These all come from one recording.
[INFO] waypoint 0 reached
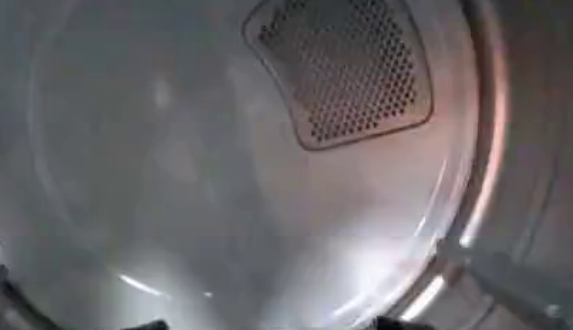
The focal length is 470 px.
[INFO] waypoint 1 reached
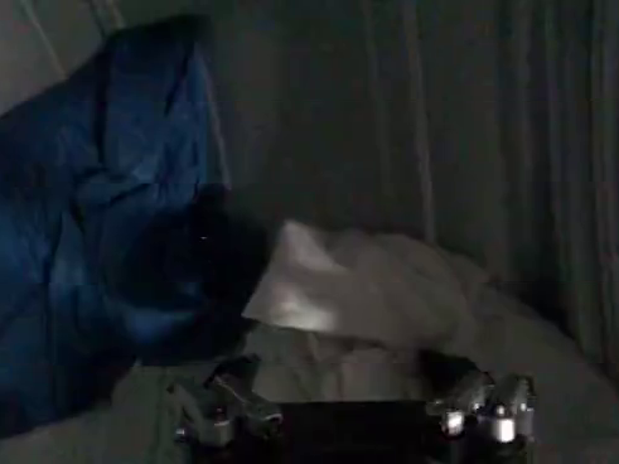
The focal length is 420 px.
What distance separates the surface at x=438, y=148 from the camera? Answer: The distance from the camera to the surface at x=438, y=148 comes out to 23.6 cm.
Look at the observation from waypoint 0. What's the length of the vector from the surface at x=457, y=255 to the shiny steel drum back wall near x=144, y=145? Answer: The straight-line distance between the surface at x=457, y=255 and the shiny steel drum back wall near x=144, y=145 is 38.7 cm.
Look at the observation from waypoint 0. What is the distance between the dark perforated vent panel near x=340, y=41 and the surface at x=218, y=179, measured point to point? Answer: Straight-line distance, the dark perforated vent panel near x=340, y=41 to the surface at x=218, y=179: 21.3 cm.
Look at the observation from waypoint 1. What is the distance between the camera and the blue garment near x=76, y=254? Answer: The range from the camera to the blue garment near x=76, y=254 is 31.7 cm.
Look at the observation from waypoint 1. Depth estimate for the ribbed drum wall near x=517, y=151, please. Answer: The range from the camera to the ribbed drum wall near x=517, y=151 is 22.0 cm.
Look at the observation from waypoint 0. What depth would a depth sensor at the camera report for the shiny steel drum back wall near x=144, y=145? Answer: Looking through the camera, the shiny steel drum back wall near x=144, y=145 is about 54.6 cm away.
